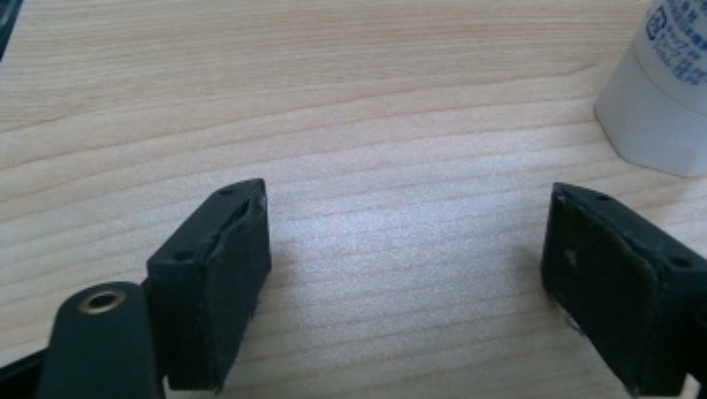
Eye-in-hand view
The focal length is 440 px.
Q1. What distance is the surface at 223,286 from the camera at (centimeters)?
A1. 7.1 centimetres

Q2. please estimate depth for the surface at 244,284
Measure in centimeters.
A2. 7.9 centimetres

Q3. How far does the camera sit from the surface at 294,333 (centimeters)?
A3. 10.1 centimetres

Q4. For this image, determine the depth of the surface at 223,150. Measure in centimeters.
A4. 12.4 centimetres

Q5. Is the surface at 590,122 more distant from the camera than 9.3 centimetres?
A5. yes

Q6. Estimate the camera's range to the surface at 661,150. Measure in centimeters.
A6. 11.2 centimetres

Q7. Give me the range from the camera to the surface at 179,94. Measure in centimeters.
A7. 13.3 centimetres

